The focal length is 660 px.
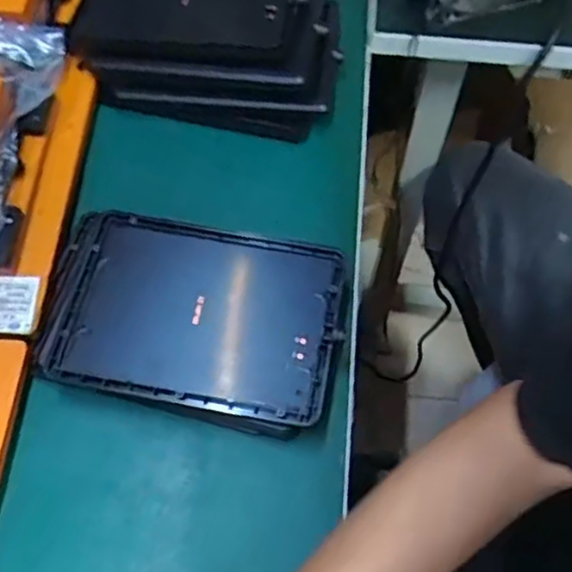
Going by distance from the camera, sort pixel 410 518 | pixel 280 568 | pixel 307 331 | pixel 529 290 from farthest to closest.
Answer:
pixel 529 290
pixel 307 331
pixel 280 568
pixel 410 518

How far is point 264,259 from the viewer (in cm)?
42.3

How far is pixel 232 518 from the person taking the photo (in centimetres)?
37.5

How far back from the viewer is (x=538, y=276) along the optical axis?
59.4 centimetres

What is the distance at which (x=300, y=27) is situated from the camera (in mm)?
477

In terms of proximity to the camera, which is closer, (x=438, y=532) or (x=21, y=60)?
(x=438, y=532)

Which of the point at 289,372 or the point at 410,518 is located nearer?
the point at 410,518

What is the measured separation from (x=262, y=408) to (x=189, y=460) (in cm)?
5.5

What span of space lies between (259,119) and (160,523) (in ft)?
0.94

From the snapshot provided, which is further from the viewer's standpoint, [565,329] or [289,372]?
[565,329]

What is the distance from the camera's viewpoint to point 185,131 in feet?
1.68

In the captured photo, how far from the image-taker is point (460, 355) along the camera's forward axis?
110.9 centimetres

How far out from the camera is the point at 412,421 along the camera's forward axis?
1191mm

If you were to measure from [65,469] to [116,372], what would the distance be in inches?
2.46

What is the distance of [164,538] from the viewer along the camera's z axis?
1.220ft

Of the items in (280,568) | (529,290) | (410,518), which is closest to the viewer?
(410,518)

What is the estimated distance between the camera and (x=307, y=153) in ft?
1.66

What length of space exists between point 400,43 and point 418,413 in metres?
0.80

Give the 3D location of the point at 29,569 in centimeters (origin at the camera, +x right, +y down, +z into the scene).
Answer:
(-13.9, 15.4, 35.9)

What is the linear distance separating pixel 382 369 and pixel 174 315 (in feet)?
2.60

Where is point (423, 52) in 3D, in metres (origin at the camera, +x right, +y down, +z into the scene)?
(0.112, -0.188, 0.532)

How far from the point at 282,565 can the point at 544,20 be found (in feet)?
1.57

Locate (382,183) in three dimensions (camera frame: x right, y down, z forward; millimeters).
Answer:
(99, -104, 673)
